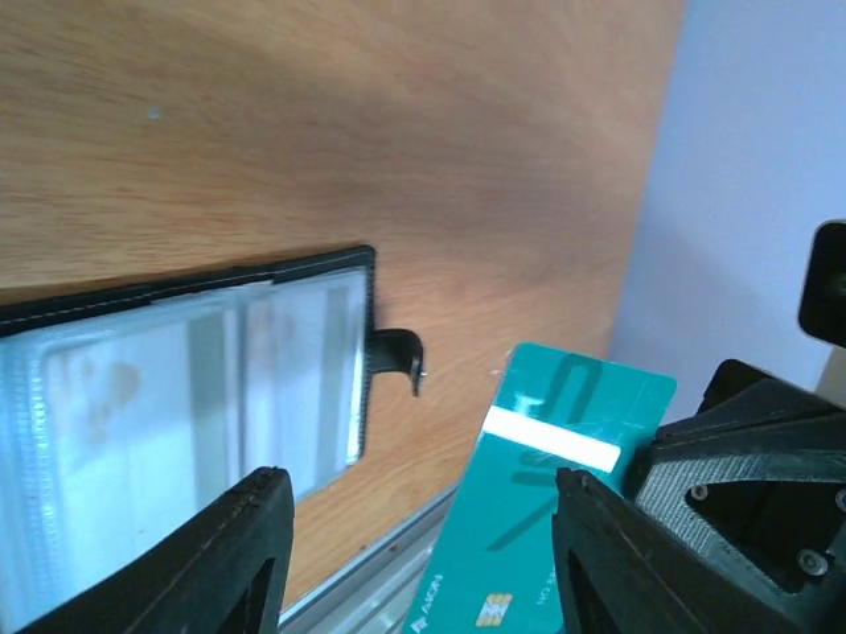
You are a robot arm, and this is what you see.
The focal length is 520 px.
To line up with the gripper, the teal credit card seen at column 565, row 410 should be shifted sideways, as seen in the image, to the left.
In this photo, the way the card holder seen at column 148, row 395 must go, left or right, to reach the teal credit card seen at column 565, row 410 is right.
